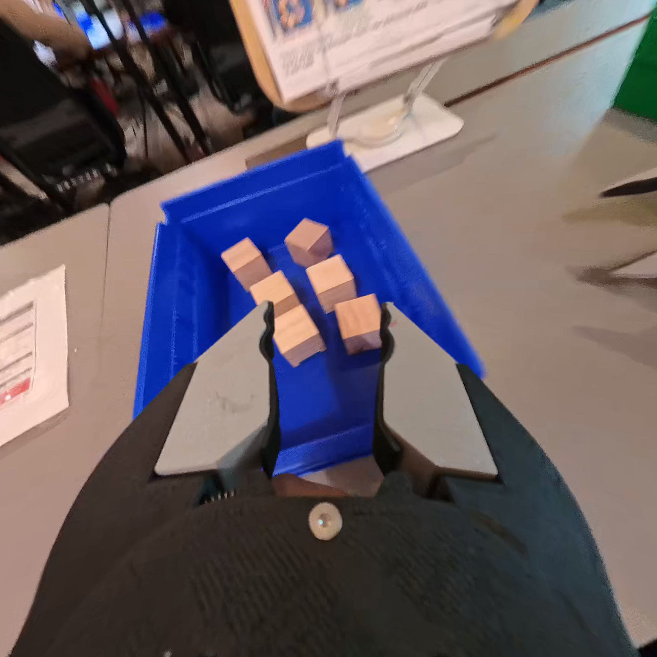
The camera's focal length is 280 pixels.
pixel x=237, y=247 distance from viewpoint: 33.5 cm
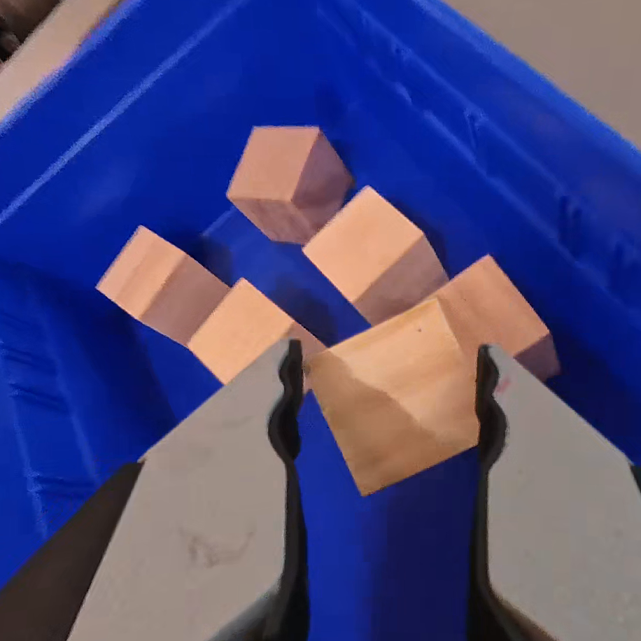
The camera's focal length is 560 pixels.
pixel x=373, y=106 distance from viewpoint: 30.2 cm
